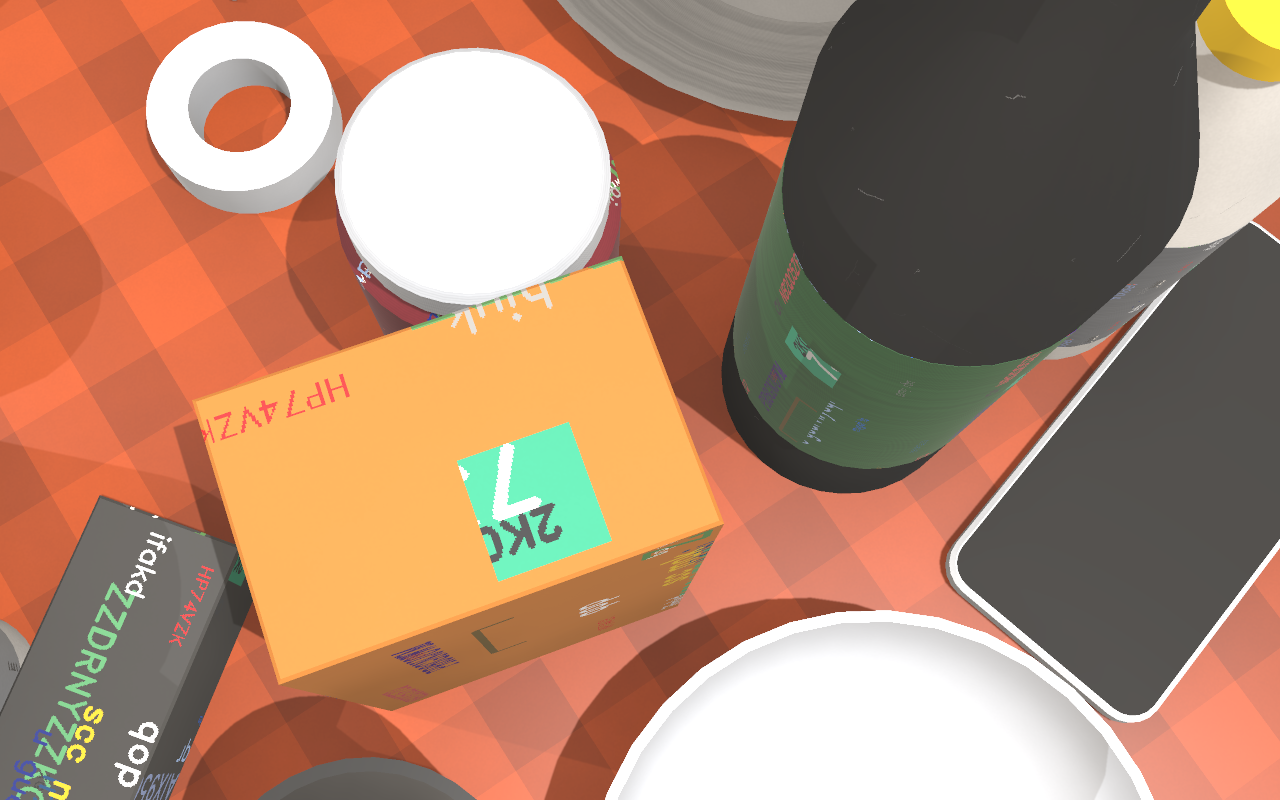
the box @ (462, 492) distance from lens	0.28 metres.
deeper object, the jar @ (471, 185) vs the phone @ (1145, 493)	The phone.
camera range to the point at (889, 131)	0.25 metres.
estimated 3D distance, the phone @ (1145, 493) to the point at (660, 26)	0.21 metres.
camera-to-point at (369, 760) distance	0.31 metres.
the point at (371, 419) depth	0.28 metres.
